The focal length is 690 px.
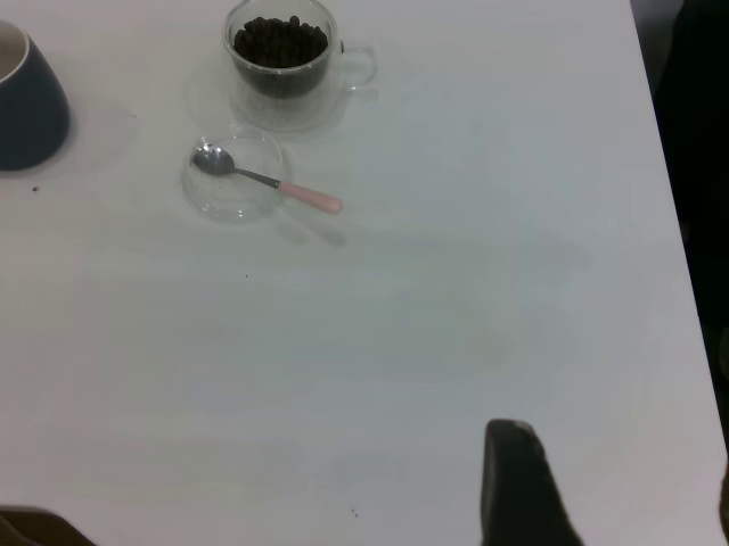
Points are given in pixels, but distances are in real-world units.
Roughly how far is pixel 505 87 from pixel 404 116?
0.097 meters

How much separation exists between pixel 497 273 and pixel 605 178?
13.3 centimetres

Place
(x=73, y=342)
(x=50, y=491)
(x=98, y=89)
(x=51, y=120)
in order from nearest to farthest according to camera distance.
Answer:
(x=50, y=491) → (x=73, y=342) → (x=51, y=120) → (x=98, y=89)

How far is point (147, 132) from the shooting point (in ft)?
1.870

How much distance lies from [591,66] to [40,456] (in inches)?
21.44

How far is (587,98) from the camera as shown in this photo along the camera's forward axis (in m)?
0.610

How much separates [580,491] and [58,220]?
0.420 m

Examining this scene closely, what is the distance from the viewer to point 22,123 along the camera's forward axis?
20.33 inches

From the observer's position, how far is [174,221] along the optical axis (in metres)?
0.533

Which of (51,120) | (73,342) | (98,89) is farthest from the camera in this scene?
(98,89)

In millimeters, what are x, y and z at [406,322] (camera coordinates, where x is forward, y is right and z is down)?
(502, 35, 31)

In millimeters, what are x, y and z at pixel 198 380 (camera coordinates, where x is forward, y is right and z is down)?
(474, -109, 69)

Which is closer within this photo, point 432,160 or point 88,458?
point 88,458

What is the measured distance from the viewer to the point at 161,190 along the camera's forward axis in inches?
21.44

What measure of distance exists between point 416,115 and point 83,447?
14.40 inches

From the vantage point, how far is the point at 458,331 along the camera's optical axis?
500mm

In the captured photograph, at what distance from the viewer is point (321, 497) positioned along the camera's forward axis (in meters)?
0.442

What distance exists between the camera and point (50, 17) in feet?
2.050

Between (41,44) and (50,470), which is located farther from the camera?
(41,44)

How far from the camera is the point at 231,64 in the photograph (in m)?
0.610

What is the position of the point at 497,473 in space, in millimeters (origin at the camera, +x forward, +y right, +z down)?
(104, 21, 29)

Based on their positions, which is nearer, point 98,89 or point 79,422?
point 79,422

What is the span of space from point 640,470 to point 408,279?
203mm
